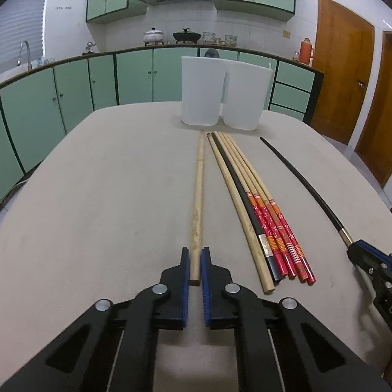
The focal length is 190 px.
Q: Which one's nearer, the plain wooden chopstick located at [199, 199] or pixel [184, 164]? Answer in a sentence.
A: Between the plain wooden chopstick located at [199, 199] and pixel [184, 164], the lens is nearest to the plain wooden chopstick located at [199, 199].
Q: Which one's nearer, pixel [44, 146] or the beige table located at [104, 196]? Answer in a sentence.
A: Between pixel [44, 146] and the beige table located at [104, 196], the lens is nearest to the beige table located at [104, 196].
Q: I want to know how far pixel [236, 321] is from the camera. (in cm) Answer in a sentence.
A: The z-distance from the camera to pixel [236, 321] is 6.4 cm.
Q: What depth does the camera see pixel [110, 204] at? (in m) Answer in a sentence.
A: The camera is separated from pixel [110, 204] by 0.161 m.
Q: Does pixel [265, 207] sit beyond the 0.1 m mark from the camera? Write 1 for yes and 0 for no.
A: 1
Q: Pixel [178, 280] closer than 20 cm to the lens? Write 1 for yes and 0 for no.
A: 1
